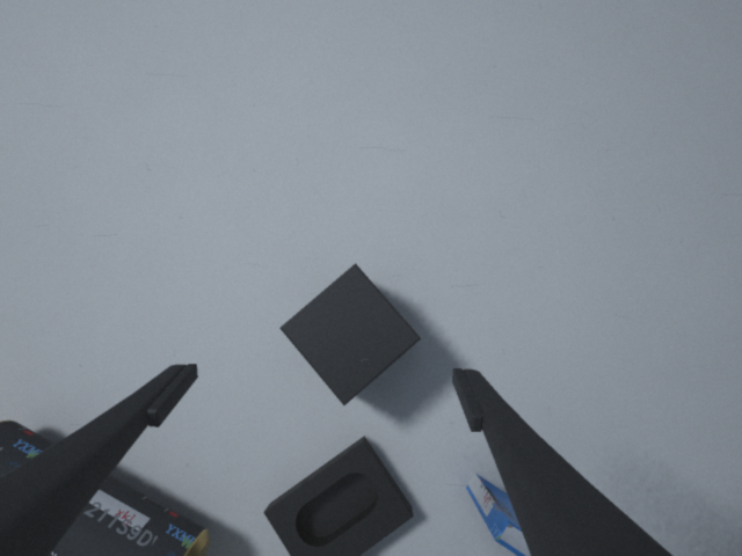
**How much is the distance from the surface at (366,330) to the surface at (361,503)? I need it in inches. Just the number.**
4.3

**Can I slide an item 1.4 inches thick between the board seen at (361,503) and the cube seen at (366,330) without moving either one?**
no

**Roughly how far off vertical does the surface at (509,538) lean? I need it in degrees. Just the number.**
90

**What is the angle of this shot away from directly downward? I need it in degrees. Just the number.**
7

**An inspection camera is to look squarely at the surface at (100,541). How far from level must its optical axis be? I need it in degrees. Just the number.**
60

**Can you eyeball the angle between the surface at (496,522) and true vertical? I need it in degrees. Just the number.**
0

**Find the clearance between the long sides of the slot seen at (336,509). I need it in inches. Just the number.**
0.9

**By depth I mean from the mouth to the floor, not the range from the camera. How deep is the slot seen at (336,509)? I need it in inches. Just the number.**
0.5

